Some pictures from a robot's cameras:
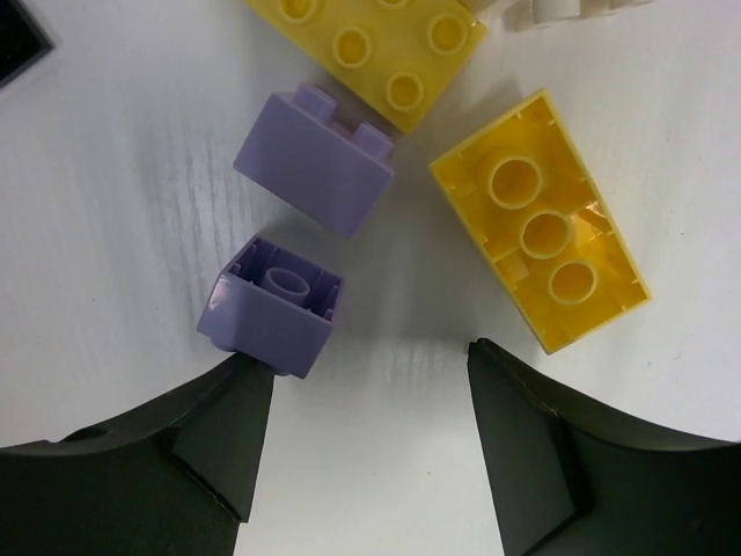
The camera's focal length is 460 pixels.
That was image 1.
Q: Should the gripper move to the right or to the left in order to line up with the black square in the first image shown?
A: Left
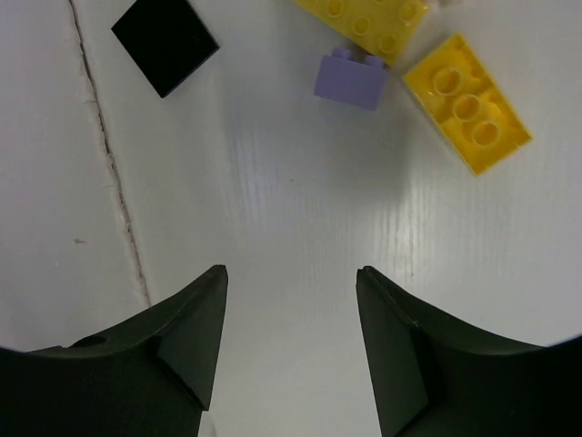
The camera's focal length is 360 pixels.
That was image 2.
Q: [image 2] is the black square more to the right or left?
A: Left
